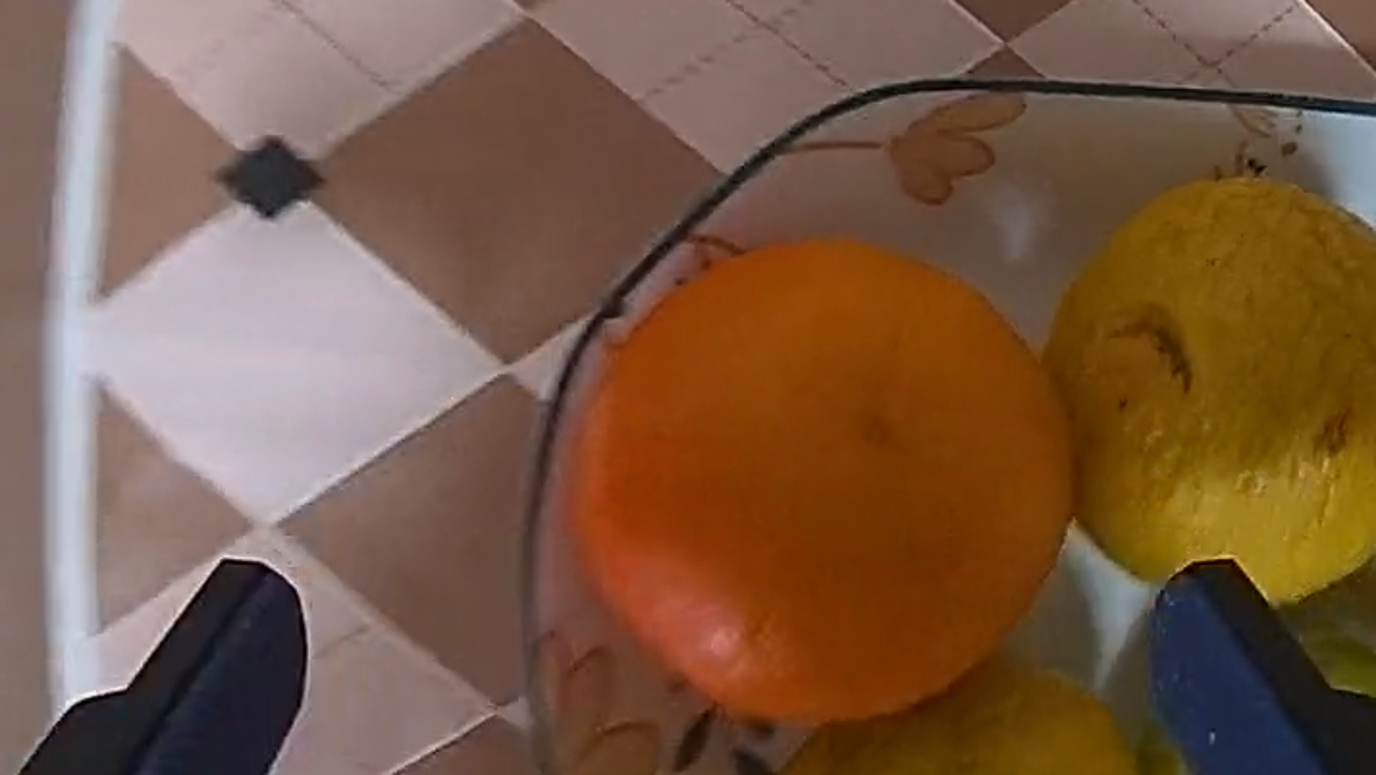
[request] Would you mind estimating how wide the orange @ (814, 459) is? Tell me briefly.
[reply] Approximately 5.9 cm.
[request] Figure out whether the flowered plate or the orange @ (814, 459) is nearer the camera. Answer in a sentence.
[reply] The orange sits closer.
